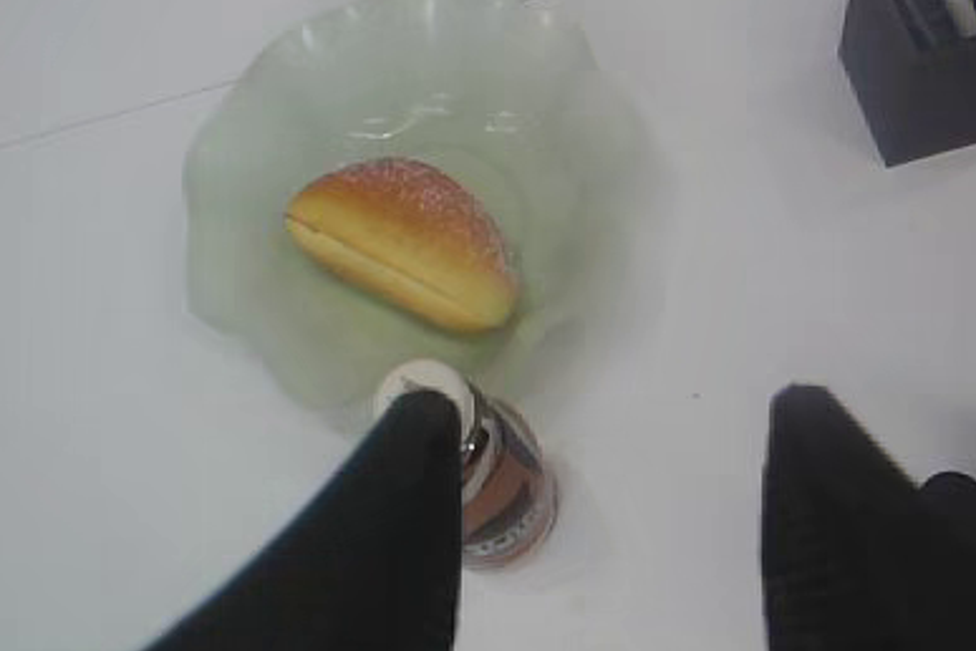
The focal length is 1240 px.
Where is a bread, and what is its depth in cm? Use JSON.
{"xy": [402, 243], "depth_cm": 54.8}
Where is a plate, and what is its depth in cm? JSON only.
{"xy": [283, 155], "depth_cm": 61.2}
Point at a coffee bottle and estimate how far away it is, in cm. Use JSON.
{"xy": [485, 475], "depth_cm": 44.3}
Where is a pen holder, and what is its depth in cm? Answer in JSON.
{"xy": [954, 102], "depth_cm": 56.4}
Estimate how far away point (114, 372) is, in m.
0.602
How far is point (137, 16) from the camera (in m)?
0.699
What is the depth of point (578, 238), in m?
0.588
